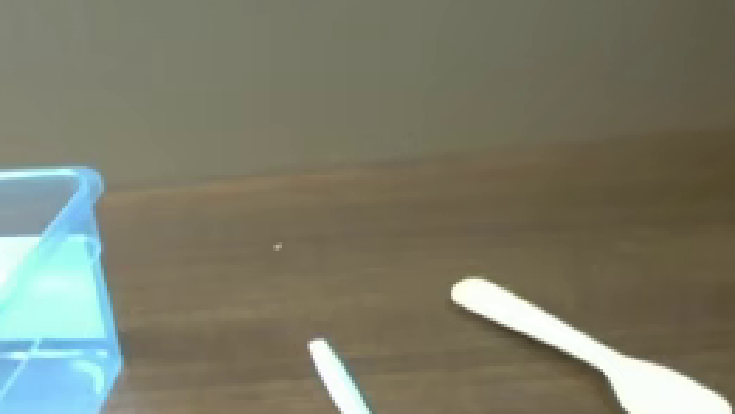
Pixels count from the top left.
Check whether the distance from the camera to point column 536, row 333 exceeds 0.3m. Return a boolean.
Answer: true
the depth at point column 680, row 18? Round it. Reply in plain English.
Answer: Seen from the camera, point column 680, row 18 lies at a depth of 0.59m.
Estimate how far from the lens point column 682, row 198 is. Round it. Reply in plain English.
Answer: Point column 682, row 198 sits 0.54m from the camera.
At what distance from the camera does point column 395, row 52 appear? Round it. Reply in plain English.
Answer: Seen from the camera, point column 395, row 52 lies at a depth of 0.60m.
Could you estimate how far point column 266, row 77 is from the camera? Round it. Reply in plain English.
Answer: The distance between the camera and point column 266, row 77 comes out to 0.61m.
Tell me how far into the scene point column 218, row 116 sits, measured from the camera. Round it. Reply in plain English.
Answer: The range from the camera to point column 218, row 116 is 0.62m.
i need the depth for point column 294, row 277
Round it. Reply in plain English.
Answer: The depth at point column 294, row 277 is 0.51m.
